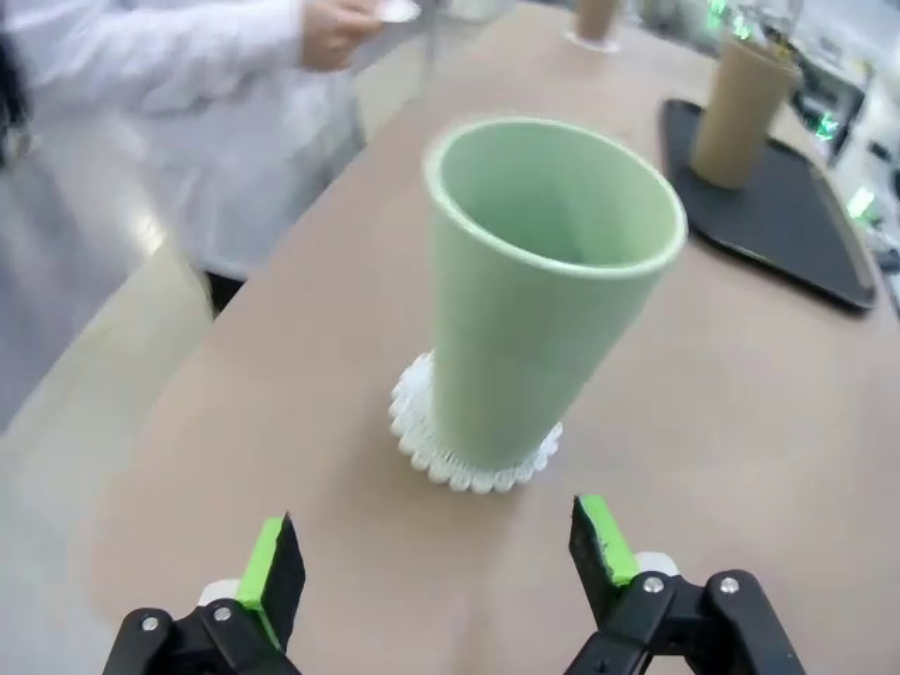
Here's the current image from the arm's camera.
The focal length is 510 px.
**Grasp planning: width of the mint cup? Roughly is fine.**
0.07m

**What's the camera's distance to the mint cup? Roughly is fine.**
0.14m

